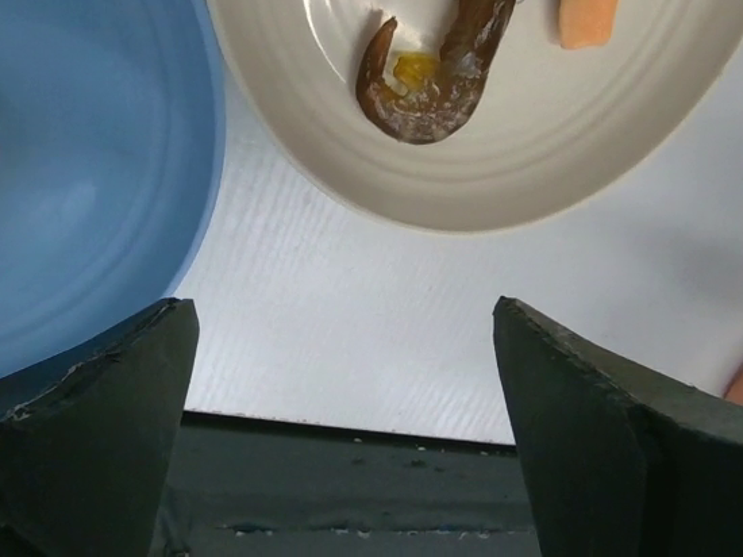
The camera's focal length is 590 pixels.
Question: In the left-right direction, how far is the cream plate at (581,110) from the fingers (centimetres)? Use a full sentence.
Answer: Laterally, the cream plate at (581,110) lies away from the gripper tips by 9.5 cm to the right.

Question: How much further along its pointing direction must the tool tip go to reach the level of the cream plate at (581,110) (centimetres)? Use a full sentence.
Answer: The gripper's remaining advance to be level with the cream plate at (581,110) is 11.1 cm.

